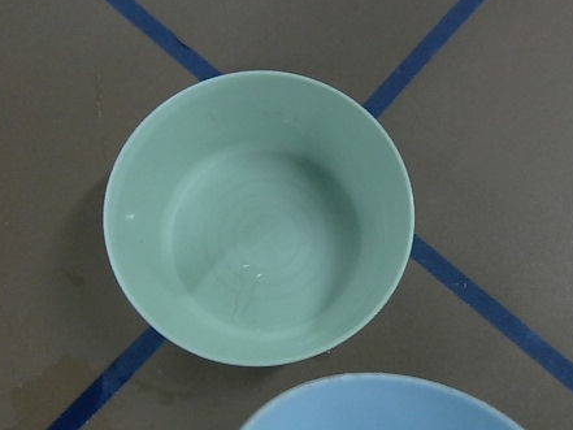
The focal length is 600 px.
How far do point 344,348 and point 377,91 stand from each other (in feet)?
0.418

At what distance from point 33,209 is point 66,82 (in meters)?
0.066

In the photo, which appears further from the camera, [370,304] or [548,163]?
[548,163]

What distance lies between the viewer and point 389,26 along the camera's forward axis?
0.309 meters

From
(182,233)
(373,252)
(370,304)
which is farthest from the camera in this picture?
(182,233)

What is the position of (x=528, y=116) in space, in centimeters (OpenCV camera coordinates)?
(11.9, -4.9, 29.1)

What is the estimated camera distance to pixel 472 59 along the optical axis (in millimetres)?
302

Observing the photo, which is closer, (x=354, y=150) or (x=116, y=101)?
(x=354, y=150)

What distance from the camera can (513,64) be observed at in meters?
0.300

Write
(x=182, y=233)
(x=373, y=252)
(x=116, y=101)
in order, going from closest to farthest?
(x=373, y=252) < (x=182, y=233) < (x=116, y=101)

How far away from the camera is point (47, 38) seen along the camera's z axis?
0.314 m

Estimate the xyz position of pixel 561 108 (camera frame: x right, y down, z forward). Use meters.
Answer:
(0.136, -0.053, 0.292)

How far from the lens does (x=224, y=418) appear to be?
0.831ft

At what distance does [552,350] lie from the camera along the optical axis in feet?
0.840

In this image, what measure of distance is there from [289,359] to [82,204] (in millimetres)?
128

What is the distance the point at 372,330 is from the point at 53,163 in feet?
0.553

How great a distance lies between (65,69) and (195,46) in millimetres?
65

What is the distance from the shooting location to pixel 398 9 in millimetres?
312

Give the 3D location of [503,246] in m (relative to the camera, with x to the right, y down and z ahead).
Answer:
(0.101, 0.014, 0.272)

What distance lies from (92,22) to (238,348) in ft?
0.611

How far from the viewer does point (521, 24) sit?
0.307 meters

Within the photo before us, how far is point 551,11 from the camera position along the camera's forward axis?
0.309 metres

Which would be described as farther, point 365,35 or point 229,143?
point 365,35
